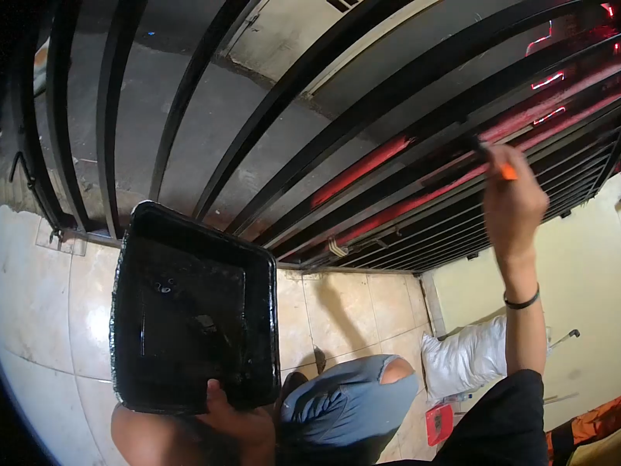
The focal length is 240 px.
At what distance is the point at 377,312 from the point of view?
42.72 inches

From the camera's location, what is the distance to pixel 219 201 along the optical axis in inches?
34.92

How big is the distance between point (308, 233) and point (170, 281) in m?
0.378

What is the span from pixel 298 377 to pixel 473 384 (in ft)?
3.363

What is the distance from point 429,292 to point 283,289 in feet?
3.587

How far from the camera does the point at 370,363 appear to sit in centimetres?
37.5

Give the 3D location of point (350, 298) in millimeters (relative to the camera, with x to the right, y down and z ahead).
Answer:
(170, 289, 1010)

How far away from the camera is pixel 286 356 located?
0.708 m

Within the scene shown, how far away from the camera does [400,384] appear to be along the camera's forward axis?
0.310 meters

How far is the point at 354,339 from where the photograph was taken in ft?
3.062

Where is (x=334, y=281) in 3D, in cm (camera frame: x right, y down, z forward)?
(9.9, 20.6, 99.4)

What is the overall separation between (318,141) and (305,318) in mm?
663

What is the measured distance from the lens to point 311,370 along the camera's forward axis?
73.1 centimetres

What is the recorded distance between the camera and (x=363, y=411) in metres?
0.311

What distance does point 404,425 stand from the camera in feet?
2.958

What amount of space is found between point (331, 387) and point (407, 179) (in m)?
0.418

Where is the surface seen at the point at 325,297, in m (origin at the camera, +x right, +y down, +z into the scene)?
(0.055, 0.257, 0.922)
